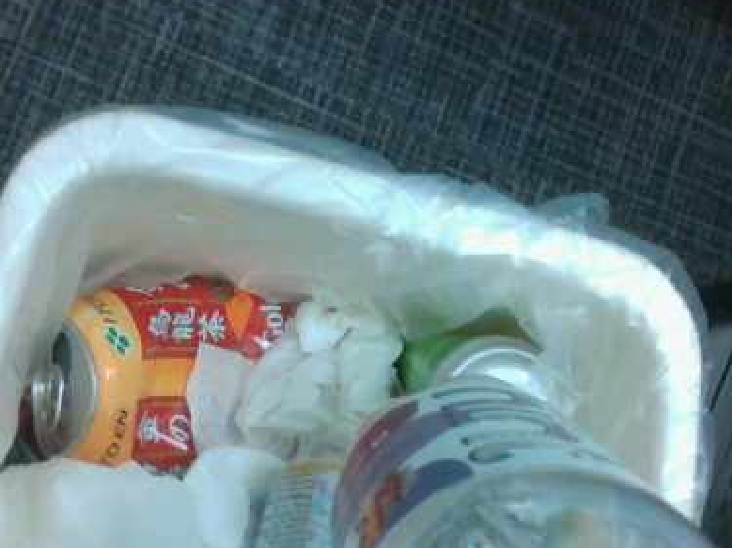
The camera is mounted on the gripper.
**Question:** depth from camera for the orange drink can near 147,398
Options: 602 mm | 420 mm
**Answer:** 420 mm

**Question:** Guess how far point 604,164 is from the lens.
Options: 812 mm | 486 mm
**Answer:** 812 mm

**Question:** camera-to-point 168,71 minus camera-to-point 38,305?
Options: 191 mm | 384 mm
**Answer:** 384 mm

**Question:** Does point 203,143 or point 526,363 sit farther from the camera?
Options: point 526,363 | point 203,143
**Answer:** point 526,363

